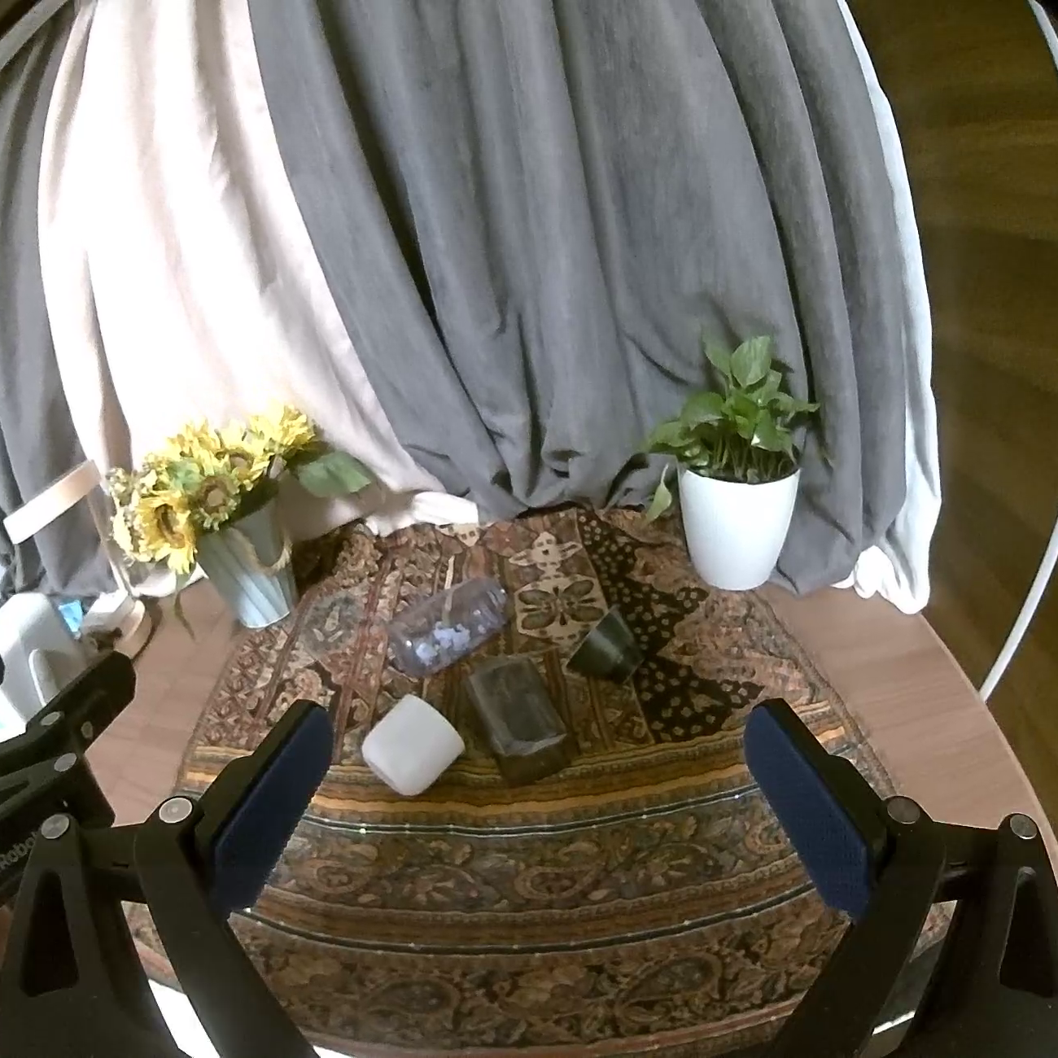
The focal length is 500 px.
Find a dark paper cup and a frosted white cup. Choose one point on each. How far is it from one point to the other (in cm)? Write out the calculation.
Dark paper cup: pixel (604, 647), depth ≈ 44.4 cm
Frosted white cup: pixel (415, 754), depth ≈ 36.2 cm
Offset in the image plane ≈ 17.2 cm
Depth offset = 44.4 − 36.2 = 8.2 cm
Straight-line distance = √(offset in the image plane² + depth offset²) = √(17.2² + 8.2²) = 19.1 cm
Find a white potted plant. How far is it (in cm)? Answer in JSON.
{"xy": [737, 504], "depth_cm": 47.8}
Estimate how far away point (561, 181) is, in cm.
39.4
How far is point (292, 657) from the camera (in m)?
0.54
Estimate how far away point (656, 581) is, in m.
0.59
